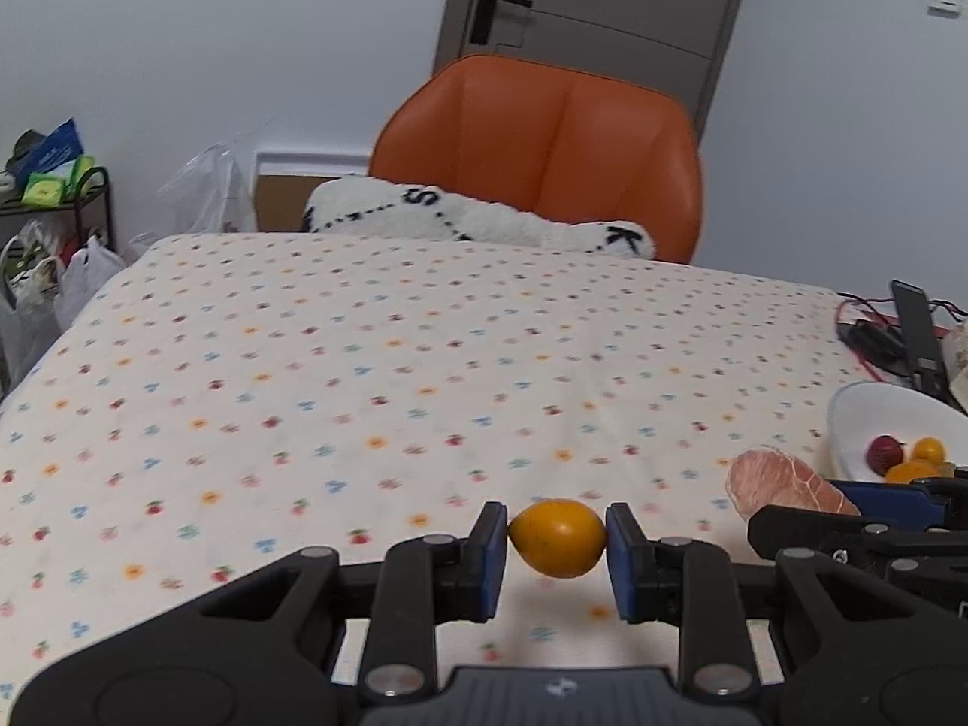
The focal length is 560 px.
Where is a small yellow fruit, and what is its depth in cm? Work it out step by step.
Pixel: (558, 537)
Edges: (557, 499), (557, 578)
Span in pixels = 578 − 499 = 79 px
True span ≈ 2.2 cm
Distance from the camera = focal length × true span ÷ span in pixels = 560 × 2.2 ÷ 79 = 15.6 cm
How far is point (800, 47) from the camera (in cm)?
120.7
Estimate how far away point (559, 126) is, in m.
0.76
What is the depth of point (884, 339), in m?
0.47
